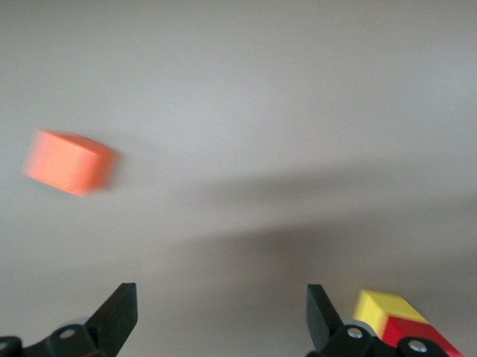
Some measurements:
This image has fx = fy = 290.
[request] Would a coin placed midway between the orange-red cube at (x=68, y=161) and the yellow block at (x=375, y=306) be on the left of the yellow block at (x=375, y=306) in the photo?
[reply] yes
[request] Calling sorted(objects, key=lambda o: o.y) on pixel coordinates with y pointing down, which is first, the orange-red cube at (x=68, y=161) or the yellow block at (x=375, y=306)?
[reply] the orange-red cube
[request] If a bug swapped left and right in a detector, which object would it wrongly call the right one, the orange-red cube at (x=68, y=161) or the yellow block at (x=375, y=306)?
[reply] the orange-red cube
